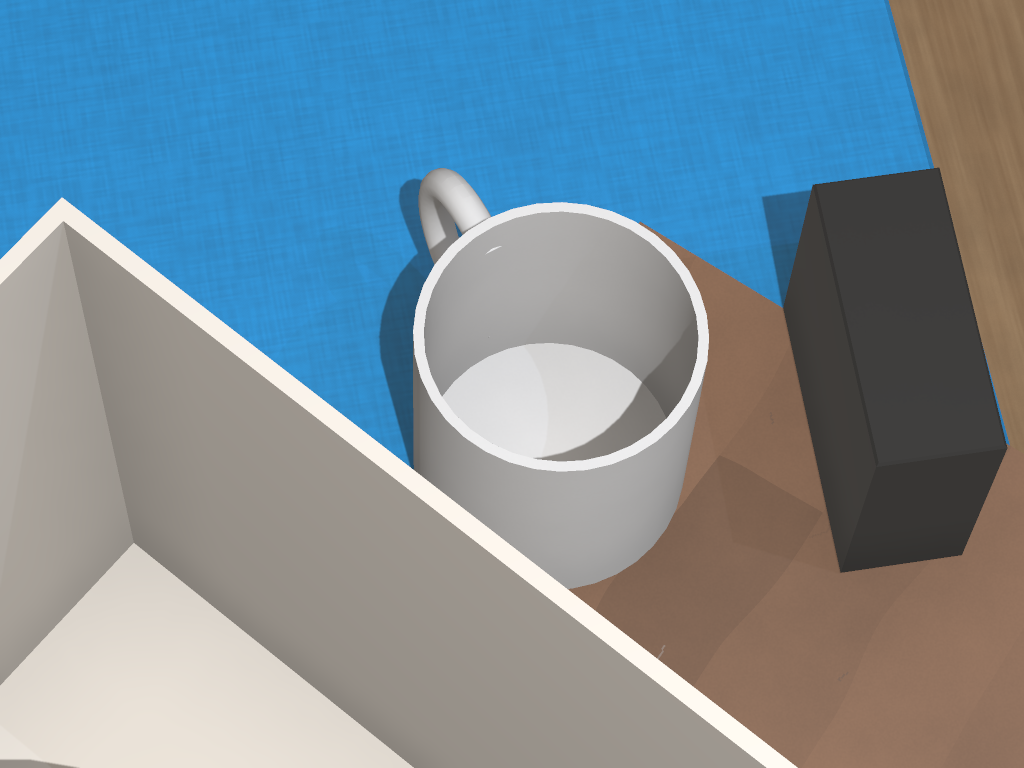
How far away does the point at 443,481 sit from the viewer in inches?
37.65

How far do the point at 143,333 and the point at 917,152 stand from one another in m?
0.33

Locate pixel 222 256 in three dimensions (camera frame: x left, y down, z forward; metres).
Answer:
(0.091, -0.040, 1.037)

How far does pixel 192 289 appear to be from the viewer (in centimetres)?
103.2

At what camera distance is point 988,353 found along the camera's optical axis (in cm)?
203.9

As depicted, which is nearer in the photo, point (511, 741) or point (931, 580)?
point (511, 741)

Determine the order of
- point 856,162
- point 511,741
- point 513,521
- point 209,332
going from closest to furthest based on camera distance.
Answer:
point 209,332
point 511,741
point 513,521
point 856,162

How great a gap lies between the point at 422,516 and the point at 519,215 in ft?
0.59

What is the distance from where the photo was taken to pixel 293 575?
0.90 metres

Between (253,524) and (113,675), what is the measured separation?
4.50 inches

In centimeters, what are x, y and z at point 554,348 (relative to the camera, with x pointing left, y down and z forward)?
(-1.3, -1.1, 102.3)

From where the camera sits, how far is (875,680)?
0.99 meters

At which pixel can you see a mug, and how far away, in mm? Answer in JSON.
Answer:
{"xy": [555, 376], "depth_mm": 1019}

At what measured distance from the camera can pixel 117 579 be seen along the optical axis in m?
0.99

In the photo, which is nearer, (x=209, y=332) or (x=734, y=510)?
(x=209, y=332)

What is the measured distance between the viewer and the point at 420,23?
1.07 m

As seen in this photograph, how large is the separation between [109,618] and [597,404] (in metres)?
0.16

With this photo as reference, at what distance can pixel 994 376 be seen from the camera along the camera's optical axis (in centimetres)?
203.2
